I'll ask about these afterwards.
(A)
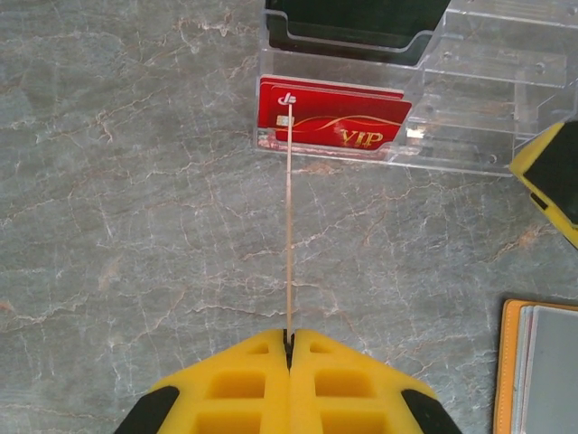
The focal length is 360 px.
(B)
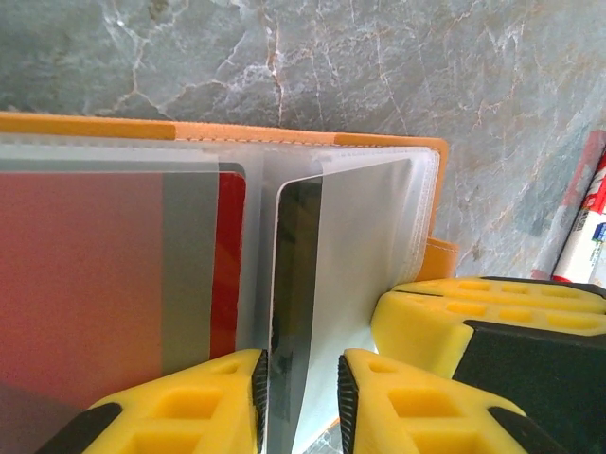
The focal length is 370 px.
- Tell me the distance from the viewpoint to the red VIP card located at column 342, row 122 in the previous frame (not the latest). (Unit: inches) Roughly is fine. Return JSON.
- {"answer_in": 9}
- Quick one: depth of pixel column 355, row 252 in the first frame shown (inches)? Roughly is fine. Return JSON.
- {"answer_in": 10}
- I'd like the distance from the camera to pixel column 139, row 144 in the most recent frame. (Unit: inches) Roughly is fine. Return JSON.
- {"answer_in": 3}
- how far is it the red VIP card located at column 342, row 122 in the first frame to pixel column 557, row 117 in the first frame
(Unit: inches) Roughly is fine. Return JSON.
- {"answer_in": 7}
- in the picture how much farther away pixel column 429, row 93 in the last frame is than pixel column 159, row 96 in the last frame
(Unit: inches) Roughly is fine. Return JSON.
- {"answer_in": 2}
